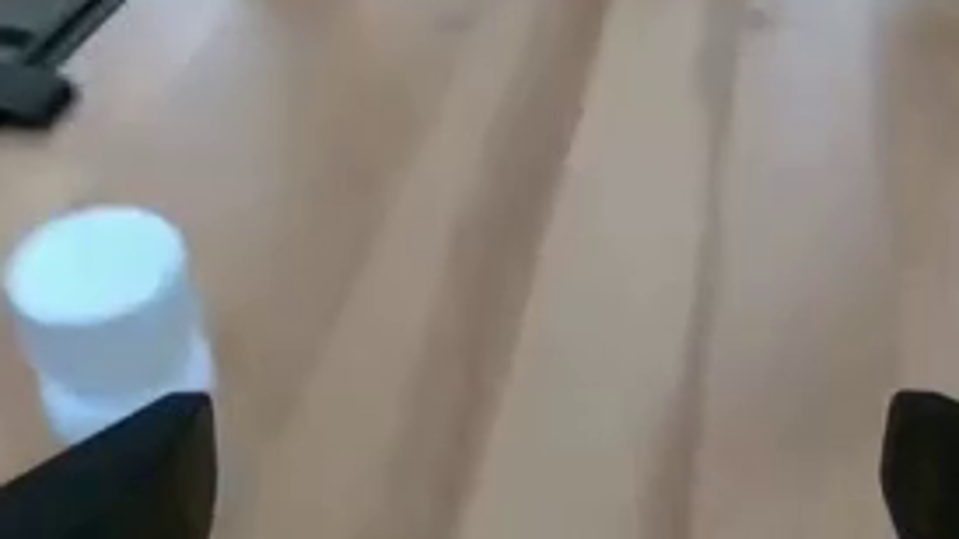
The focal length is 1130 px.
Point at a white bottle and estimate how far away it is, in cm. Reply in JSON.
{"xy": [103, 302], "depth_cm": 20.3}
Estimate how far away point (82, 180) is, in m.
0.345
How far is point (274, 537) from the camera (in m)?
0.242
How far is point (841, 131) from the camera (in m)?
0.357
